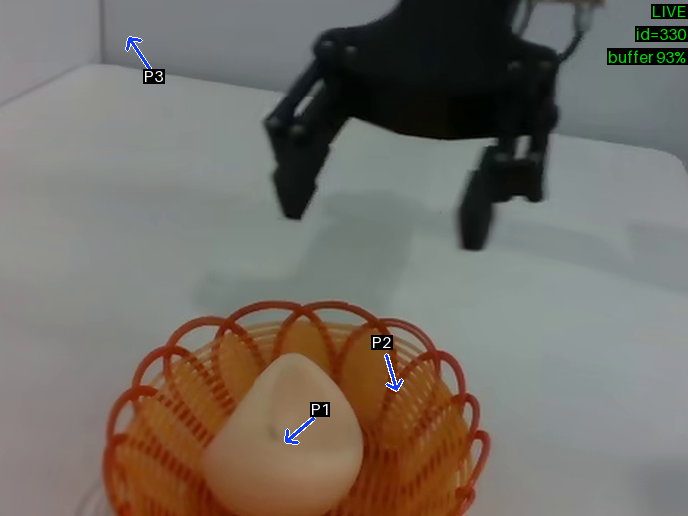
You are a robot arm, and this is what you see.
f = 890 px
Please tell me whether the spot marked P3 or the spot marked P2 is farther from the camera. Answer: The spot marked P3.
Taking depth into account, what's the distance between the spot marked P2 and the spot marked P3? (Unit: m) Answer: 0.639 m.
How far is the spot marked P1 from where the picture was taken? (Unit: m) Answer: 0.311 m.
